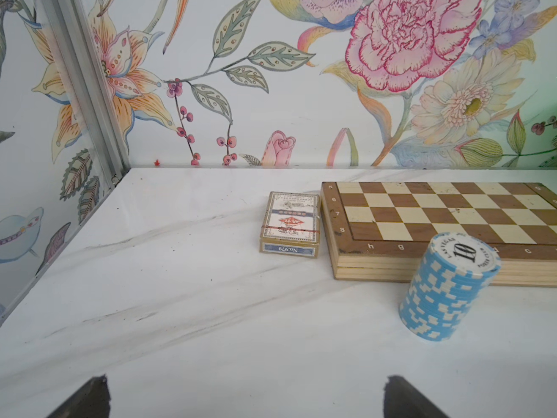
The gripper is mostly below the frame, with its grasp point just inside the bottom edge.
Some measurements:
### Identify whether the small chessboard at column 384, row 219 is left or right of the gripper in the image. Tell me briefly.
Right, as far as I can tell.

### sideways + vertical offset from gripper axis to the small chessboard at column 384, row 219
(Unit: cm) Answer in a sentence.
You'd move 13.8 centimeters right and 2.6 centimeters down.

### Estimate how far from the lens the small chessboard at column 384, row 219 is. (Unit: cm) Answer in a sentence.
The small chessboard at column 384, row 219 sits about 27.8 centimeters away.

